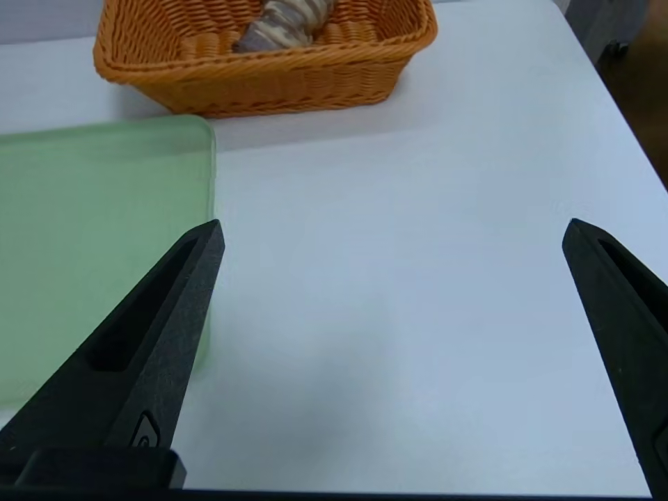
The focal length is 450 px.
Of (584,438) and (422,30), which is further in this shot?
(422,30)

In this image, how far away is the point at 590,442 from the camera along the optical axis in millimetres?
293

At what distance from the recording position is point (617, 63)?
1.550 m

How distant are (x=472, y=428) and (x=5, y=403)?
0.328 m

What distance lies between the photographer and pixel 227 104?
44.2 cm

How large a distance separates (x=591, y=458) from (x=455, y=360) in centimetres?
10.6

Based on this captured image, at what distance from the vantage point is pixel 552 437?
29.7cm

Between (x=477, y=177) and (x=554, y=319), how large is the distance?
0.145 metres

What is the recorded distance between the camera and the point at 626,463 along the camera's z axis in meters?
0.285

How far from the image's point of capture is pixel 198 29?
1.670ft

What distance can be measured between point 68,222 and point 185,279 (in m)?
0.372

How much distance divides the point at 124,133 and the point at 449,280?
0.345m

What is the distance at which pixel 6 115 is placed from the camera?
47.9 cm

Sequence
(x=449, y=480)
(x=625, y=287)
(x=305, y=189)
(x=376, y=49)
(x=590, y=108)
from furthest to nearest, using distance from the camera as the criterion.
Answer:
(x=590, y=108) → (x=305, y=189) → (x=376, y=49) → (x=449, y=480) → (x=625, y=287)

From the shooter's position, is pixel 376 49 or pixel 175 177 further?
pixel 175 177

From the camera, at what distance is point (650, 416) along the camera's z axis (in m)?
0.078

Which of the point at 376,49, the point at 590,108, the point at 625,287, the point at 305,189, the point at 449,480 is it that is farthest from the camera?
the point at 590,108

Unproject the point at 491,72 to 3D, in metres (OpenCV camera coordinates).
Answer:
(0.170, -0.192, 0.479)

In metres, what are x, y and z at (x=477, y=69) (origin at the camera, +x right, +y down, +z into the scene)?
(0.156, -0.197, 0.483)

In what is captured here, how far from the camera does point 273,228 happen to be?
395 millimetres

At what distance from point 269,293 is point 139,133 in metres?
0.224

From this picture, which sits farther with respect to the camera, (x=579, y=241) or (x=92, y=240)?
(x=92, y=240)

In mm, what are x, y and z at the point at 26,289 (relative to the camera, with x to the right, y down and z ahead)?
(-250, 32, 375)
